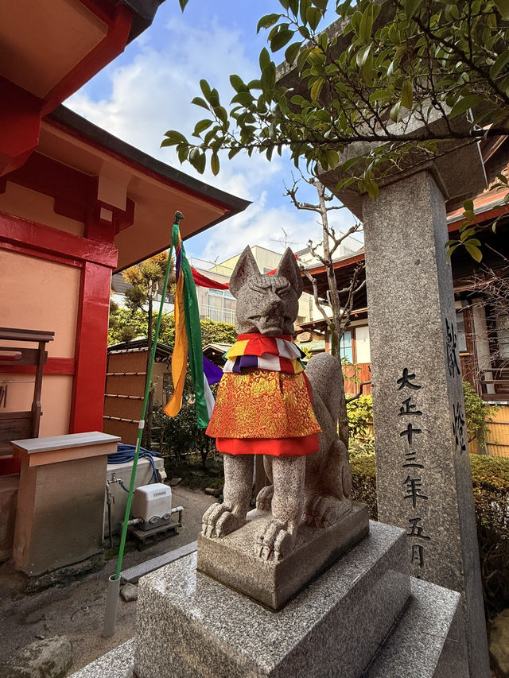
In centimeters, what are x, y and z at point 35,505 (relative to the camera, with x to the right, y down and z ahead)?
(-213, 162, 322)

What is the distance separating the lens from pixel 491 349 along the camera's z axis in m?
7.18

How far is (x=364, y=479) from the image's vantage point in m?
3.47

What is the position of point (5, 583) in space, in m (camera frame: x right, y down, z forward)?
(-2.33, 2.29, 3.10)

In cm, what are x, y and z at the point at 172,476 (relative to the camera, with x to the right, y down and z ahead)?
(-166, 281, 676)

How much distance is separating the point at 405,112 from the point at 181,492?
621 cm

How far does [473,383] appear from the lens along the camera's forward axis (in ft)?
23.3

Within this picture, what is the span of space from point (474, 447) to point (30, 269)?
8.54m

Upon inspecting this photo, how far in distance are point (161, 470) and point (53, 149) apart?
176 inches

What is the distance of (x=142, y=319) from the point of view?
41.6 ft

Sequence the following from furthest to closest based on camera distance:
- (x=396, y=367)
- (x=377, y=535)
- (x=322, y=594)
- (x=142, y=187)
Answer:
1. (x=142, y=187)
2. (x=396, y=367)
3. (x=377, y=535)
4. (x=322, y=594)

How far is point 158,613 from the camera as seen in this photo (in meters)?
1.41

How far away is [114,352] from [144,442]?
2.41m

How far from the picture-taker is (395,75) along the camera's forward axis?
1205 millimetres

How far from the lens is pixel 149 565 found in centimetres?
343

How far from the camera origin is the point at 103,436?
3.86 m

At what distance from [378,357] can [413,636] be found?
178cm

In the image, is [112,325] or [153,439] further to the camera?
[112,325]

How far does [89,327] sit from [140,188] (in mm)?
2116

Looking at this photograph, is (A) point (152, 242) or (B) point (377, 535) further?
(A) point (152, 242)

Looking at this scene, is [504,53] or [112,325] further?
[112,325]

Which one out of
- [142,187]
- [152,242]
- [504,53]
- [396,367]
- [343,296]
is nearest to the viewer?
[504,53]

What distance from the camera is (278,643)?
1168 millimetres
